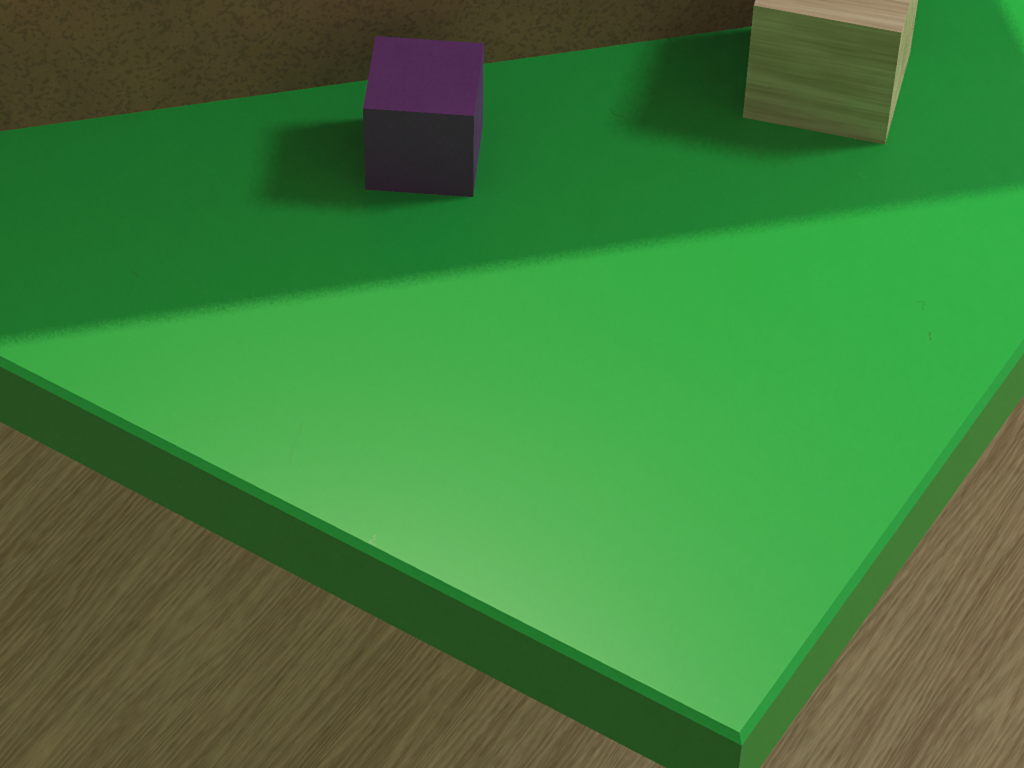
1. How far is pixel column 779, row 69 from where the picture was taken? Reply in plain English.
Maybe 905 mm.
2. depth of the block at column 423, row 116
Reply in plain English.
I'd say 874 mm.
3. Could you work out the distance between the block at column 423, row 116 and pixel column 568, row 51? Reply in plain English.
87 mm or so.
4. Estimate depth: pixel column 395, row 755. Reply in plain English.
1581 mm from the camera.
